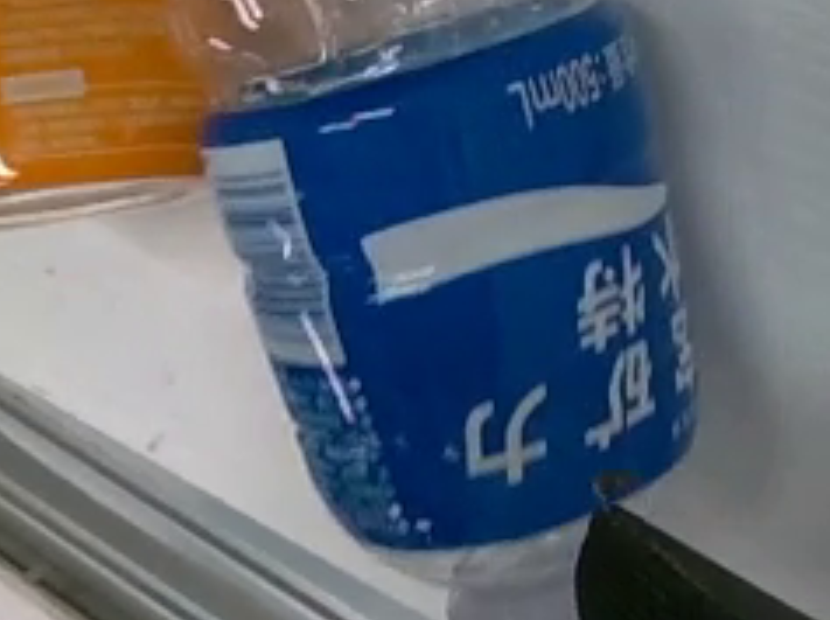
A sideways reach starts at the orange bottle at [26, 78] and ends at the blue label at [453, 236]. Which image direction is that, right or left?
right
If a vertical line is drawn on the image halfway between the blue label at [453, 236] and the orange bottle at [26, 78], is the blue label at [453, 236] to its right or left?
right
